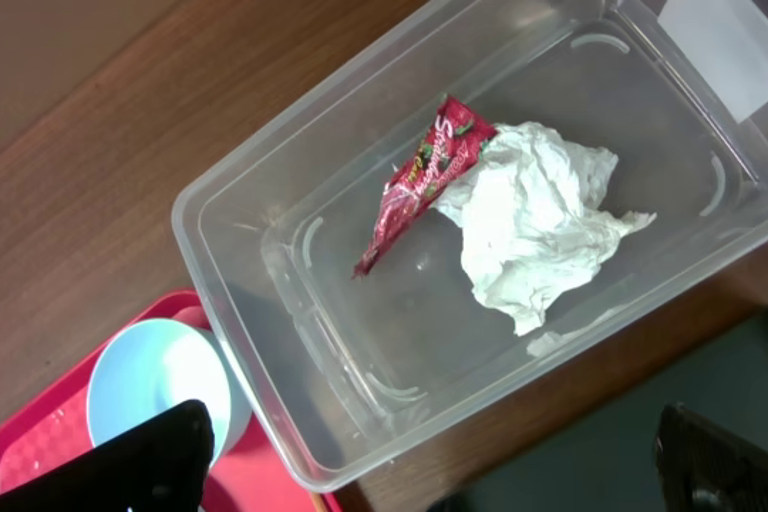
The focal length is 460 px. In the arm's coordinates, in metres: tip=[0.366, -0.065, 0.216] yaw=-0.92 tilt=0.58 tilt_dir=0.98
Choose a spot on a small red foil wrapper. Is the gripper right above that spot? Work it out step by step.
Small red foil wrapper: at (447, 154)
Going straight down, the gripper lands at: (502, 345)
Gap right in the picture ≈ -0.032 m
Gap up in the picture ≈ 0.124 m
Picture right, in the arm's axes = (cos(yaw), sin(yaw)) = (cos(-0.92), sin(-0.92)) = (0.606, -0.796)
Picture up, in the arm's axes = (-sin(yaw), cos(yaw)) = (0.796, 0.606)
Move = gap right × picture right + gap up × picture up = -0.032 × (0.606, -0.796) + 0.124 × (0.796, 0.606) = (0.079, 0.101) m
New position = tip + move = (0.366, -0.065) + (0.079, 0.101) = (0.445, 0.036) m
Distance to move = √(0.079² + 0.101²) = 0.128 m
Lined up (within 0.02 m)? 0.128 ≥ 0.02, so no
